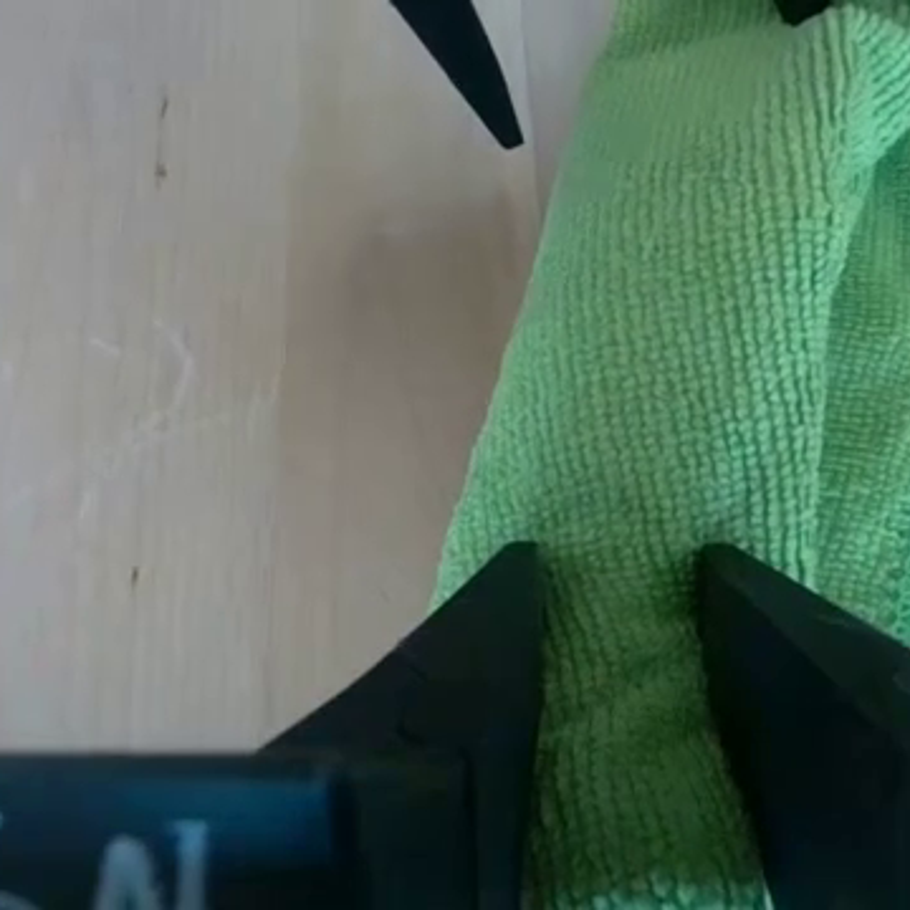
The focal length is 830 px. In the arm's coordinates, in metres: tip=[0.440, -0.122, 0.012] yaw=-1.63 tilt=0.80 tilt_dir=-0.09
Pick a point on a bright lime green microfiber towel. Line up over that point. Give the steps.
Bright lime green microfiber towel: pixel (731, 380)
Spot straight below the gripper: (605, 590)
Gap right in the image ≈ 0.016 m
Gap up in the image ≈ 0.024 m
Image right, in the arm's axes = (cos(yaw), sin(yaw)) = (cos(-1.63), sin(-1.63)) = (-0.059, -0.998)
Image up, in the arm's axes = (-sin(yaw), cos(yaw)) = (0.998, -0.059)
Move = gap right × image right + gap up × image up = 0.016 × (-0.059, -0.998) + 0.024 × (0.998, -0.059) = (0.023, -0.017) m
Goal = tip + move = (0.440, -0.122) + (0.023, -0.017) = (0.463, -0.139) m
Distance to move = √(0.023² + (-0.017)²) = 0.029 m
Already lined up (within 0.02 m)? 0.029 ≥ 0.02, so no
